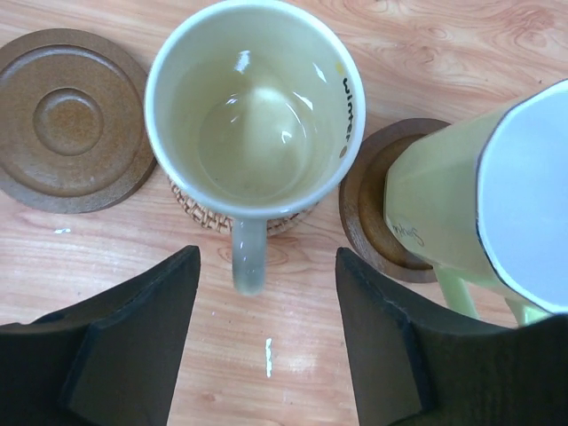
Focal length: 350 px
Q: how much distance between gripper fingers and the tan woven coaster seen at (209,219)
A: 0.082 meters
